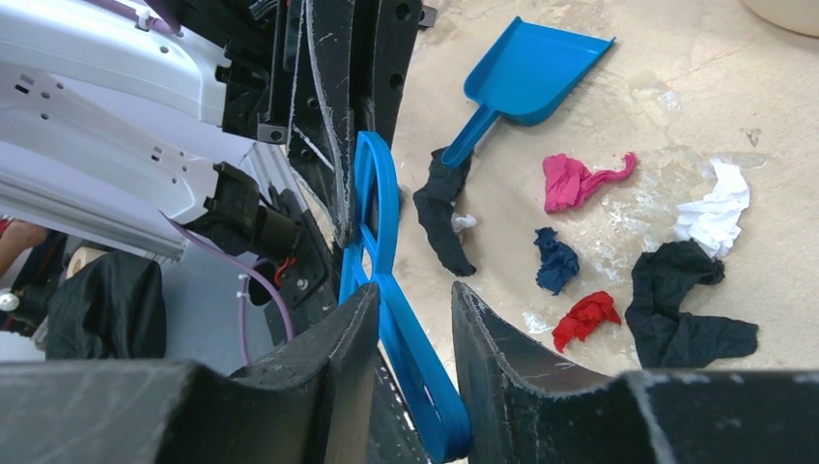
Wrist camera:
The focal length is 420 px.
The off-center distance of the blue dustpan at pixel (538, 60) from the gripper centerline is 12.8 cm right.
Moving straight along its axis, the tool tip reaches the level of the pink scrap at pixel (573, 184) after 18.3 cm.
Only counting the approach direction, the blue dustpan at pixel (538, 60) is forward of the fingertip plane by 34.8 cm.
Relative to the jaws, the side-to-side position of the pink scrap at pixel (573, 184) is 12.9 cm right.
